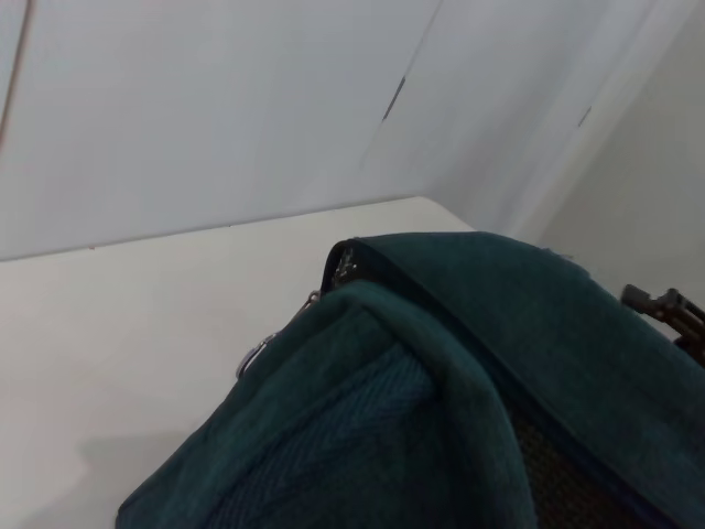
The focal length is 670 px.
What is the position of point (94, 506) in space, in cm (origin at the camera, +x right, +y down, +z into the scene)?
(-11.1, 10.6, 30.1)

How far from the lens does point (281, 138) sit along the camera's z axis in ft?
1.776

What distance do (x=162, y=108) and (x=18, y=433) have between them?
21.0 centimetres

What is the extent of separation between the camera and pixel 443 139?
2.636 ft

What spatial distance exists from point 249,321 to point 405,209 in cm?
37.2

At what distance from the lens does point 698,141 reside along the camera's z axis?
1.516 m

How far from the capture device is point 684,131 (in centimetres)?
153.0

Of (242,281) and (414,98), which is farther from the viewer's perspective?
(414,98)

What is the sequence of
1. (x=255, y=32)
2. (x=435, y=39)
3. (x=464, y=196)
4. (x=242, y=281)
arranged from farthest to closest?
1. (x=464, y=196)
2. (x=435, y=39)
3. (x=242, y=281)
4. (x=255, y=32)

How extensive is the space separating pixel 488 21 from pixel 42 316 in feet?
1.730

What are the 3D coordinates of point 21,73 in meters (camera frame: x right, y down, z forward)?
(-0.159, -0.096, 0.333)

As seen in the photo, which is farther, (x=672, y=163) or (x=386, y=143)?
(x=672, y=163)

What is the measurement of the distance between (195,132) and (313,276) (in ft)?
0.544

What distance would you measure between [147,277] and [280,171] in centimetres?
16.3

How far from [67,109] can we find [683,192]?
149.9 centimetres

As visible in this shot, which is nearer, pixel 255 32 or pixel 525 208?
pixel 255 32

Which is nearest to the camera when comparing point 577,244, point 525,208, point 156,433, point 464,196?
point 156,433

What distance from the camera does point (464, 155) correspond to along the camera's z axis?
2.930 ft

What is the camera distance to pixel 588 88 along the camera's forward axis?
1.166 metres

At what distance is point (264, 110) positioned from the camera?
0.502 m

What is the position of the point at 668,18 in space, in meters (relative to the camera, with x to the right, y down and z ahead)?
(0.618, -0.479, 1.296)

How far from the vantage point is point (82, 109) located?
37.5cm

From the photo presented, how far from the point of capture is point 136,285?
0.446 m
